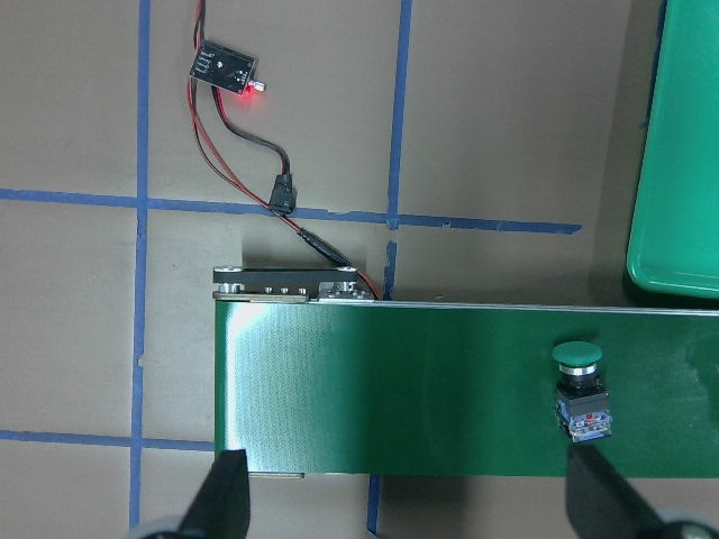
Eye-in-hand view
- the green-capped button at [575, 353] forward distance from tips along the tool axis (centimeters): 27.2
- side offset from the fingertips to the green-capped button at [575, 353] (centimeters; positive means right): 16.3
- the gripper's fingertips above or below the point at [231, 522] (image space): above
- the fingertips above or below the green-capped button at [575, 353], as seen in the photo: below
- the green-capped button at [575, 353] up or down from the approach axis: down
